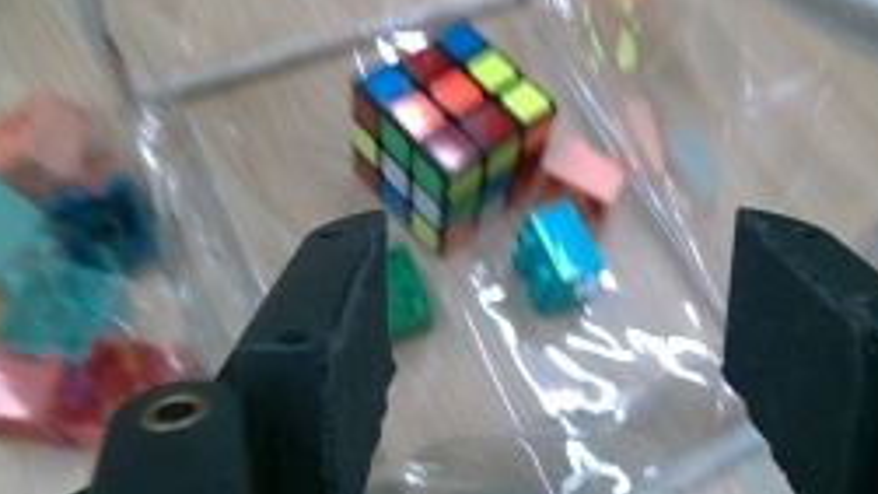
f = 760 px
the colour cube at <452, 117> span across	7.2 cm.
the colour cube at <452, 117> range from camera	27.5 cm.
